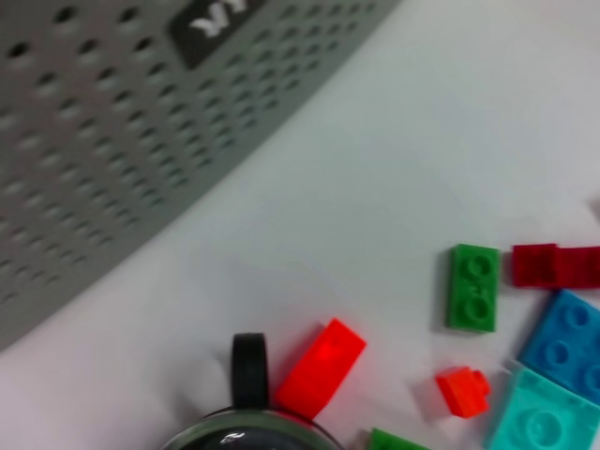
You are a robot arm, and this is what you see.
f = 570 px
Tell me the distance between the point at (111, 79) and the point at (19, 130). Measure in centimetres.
2.2 cm
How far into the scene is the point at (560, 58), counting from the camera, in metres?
0.250 m
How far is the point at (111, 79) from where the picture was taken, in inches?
4.9 in
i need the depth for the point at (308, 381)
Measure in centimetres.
20.4 cm
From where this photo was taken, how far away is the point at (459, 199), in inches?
9.3 in
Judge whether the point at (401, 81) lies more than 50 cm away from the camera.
nope
